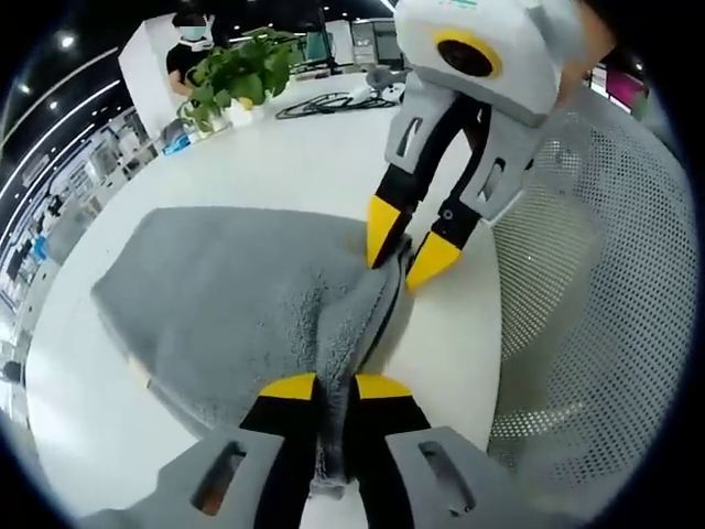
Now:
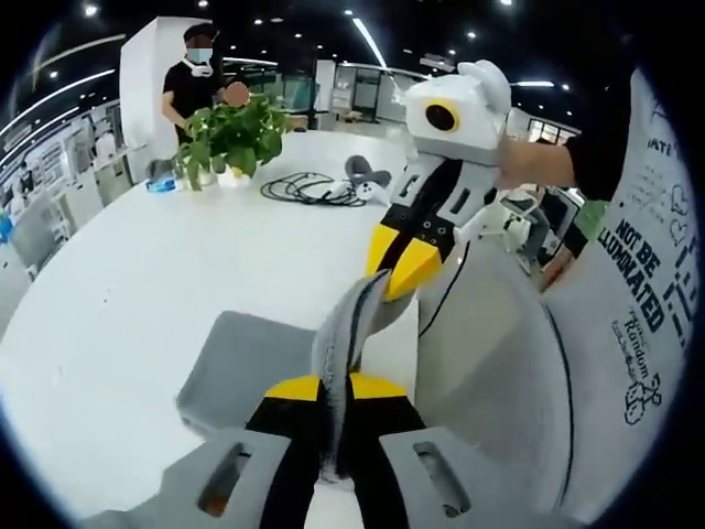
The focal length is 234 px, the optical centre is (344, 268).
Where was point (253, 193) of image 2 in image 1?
[269, 120]
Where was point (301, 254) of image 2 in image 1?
[314, 146]
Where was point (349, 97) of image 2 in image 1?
[373, 52]
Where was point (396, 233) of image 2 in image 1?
moved
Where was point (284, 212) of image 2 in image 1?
[303, 125]
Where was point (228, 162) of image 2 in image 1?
[233, 95]
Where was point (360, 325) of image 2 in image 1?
moved
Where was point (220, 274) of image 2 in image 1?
[217, 185]
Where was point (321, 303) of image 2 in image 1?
[335, 182]
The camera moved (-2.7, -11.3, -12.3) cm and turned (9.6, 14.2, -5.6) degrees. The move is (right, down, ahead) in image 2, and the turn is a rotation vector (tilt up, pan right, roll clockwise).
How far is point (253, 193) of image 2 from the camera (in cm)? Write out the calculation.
Match in image 1: (269, 120)
Lens distortion: too large to triangulate
Depth by eye ~ 64.5 cm
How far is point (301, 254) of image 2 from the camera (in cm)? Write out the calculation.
Match in image 1: (314, 146)
Lens distortion: too large to triangulate
Depth by eye ~ 45.8 cm
